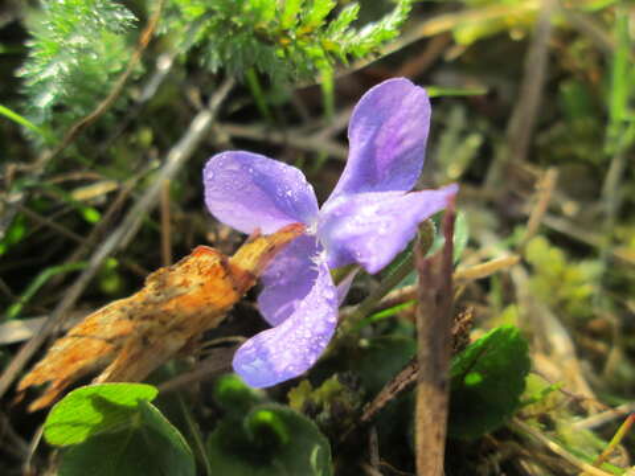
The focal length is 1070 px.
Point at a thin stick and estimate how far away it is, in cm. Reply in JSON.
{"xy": [166, 226], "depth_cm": 9.5}
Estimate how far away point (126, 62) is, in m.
0.09
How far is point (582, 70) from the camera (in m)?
0.12
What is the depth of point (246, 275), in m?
0.08
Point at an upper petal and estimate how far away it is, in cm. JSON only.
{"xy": [376, 225], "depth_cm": 7.0}
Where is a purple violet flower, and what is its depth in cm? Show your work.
Position in the image: (331, 229)
Edge pixels: (236, 369), (416, 86)
Size in the image = √((416 - 236)² + (369 - 86)²) = 335 px
Actual size ≈ 2.4 cm
Distance = focal length · actual size / size in the image = 1070 · 2.4 / 335 = 7.7 cm
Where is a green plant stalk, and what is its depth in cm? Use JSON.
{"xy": [39, 284], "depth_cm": 9.0}
